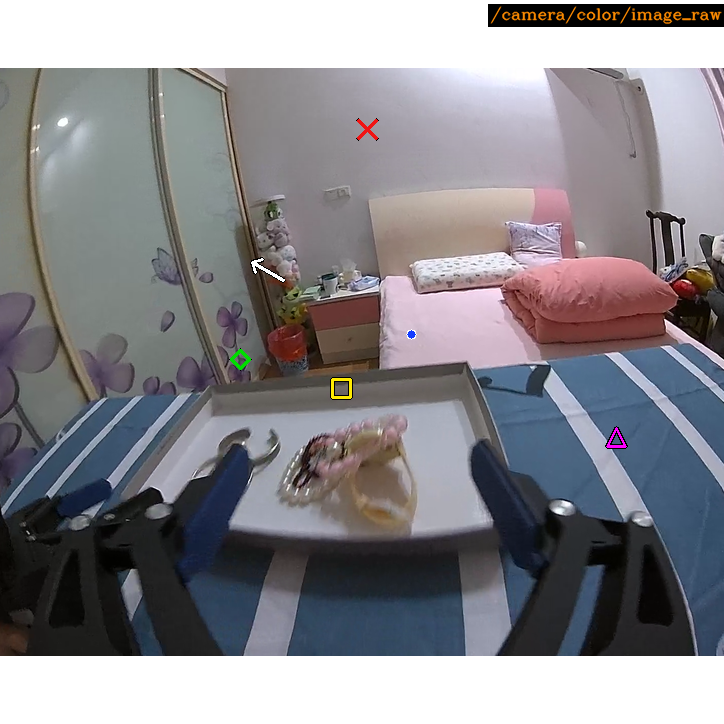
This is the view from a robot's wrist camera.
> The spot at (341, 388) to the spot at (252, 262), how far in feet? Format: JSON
{"answer_ft": 6.8}
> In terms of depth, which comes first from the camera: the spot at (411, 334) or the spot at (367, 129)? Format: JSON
{"answer": "spot at (411, 334)"}
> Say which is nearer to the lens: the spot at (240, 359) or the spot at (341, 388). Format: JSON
{"answer": "spot at (341, 388)"}
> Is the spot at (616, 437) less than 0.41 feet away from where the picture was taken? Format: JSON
{"answer": false}
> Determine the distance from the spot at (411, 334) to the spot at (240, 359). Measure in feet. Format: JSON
{"answer_ft": 3.7}
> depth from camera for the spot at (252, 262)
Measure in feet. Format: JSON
{"answer_ft": 6.9}
